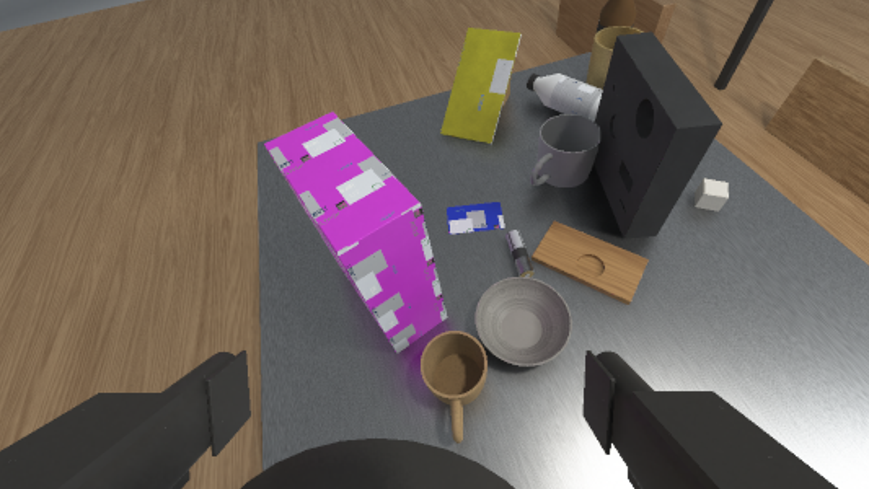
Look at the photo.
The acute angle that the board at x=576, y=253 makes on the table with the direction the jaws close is 34°.
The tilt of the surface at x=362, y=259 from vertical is 0°.
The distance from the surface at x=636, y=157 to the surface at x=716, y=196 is 6.2 inches.
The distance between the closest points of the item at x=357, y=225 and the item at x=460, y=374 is 1.3 inches.
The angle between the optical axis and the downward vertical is 36°.
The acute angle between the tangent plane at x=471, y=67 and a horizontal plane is 36°.
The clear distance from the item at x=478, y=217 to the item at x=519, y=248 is 0.8 inches.
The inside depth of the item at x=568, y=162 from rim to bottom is 2.8 inches.
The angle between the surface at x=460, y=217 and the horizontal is 0°.
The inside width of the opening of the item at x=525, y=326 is 4.3 inches.
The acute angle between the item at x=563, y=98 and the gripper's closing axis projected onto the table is 44°.
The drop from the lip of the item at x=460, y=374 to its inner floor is 2.2 inches.
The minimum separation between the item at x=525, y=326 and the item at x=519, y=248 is 0.8 inches.
